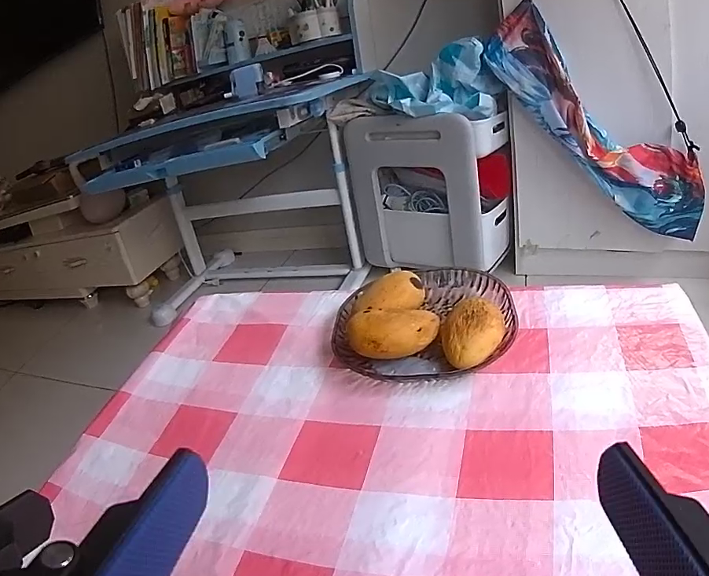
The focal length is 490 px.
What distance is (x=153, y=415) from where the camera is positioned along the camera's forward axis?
36.2 centimetres

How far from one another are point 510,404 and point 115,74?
1846 mm

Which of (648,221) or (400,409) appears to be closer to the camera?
(400,409)

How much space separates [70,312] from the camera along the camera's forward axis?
1681 mm

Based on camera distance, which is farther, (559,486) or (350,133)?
(350,133)

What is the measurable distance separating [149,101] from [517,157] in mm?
1068

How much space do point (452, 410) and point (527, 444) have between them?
58 mm

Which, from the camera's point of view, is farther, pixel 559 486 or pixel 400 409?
pixel 400 409

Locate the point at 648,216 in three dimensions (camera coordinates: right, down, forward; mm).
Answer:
(685, -180, 984)

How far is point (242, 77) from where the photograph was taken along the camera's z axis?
41.19 inches

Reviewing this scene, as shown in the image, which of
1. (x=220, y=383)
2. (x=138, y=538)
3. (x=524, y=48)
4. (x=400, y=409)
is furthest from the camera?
(x=524, y=48)

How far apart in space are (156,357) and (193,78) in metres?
1.219

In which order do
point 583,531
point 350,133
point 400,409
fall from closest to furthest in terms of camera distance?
1. point 583,531
2. point 400,409
3. point 350,133

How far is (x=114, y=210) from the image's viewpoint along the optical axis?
145.9 centimetres

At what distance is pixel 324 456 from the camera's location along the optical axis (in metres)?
0.299

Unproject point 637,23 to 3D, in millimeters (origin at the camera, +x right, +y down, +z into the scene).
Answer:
(607, -606, 827)

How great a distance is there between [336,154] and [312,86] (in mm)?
262

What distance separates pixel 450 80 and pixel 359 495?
98.6cm

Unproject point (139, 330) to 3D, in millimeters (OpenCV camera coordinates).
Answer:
(-686, 125, 1431)

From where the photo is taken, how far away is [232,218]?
1.699 meters

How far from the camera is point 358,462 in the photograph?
289mm

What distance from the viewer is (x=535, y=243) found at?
3.921 ft

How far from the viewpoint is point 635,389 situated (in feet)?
0.939
